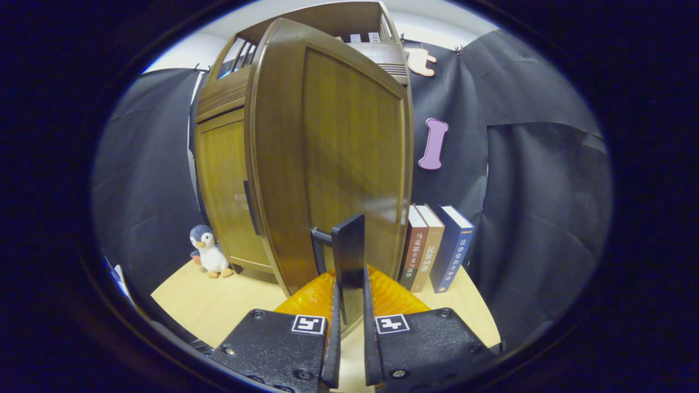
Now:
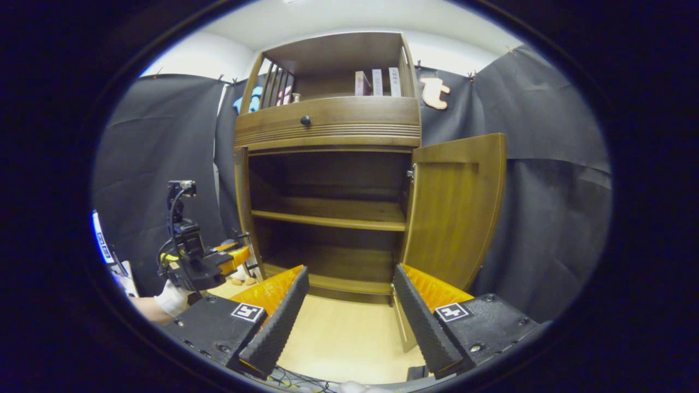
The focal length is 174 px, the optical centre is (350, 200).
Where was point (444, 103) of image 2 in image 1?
[431, 71]
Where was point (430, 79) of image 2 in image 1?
[415, 49]
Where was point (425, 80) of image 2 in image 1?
[409, 50]
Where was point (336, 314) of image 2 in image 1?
hidden
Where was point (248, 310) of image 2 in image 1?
on the gripper
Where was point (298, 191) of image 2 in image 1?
hidden
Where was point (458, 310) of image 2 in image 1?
on the gripper
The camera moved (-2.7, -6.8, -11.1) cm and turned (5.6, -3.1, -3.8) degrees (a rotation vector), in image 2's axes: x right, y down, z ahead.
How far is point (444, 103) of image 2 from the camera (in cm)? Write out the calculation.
Match in image 1: (431, 71)
Lens distortion: too large to triangulate
Depth ≈ 85.2 cm
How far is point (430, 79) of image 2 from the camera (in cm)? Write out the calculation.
Match in image 1: (415, 49)
Lens distortion: too large to triangulate
Depth ≈ 82.7 cm
